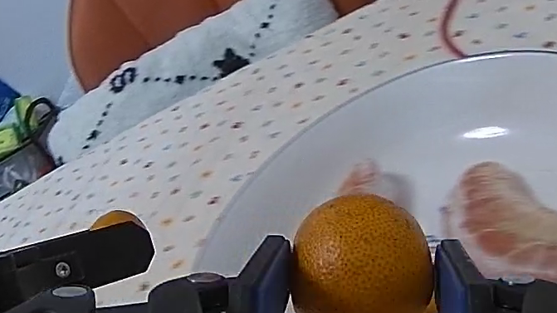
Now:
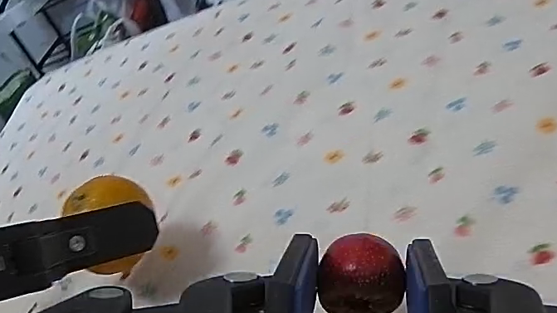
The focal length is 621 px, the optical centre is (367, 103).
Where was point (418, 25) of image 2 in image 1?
[136, 172]
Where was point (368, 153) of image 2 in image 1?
hidden
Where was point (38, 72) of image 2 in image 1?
out of view
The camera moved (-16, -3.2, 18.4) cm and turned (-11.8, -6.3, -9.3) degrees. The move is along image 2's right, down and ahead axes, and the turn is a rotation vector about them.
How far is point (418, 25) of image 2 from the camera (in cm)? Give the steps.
In image 1: (136, 172)
Lens distortion: too large to triangulate
Depth by eye: about 31.4 cm
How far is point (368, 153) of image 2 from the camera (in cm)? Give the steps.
In image 1: hidden, so can't triangulate
Depth by eye: about 25.4 cm
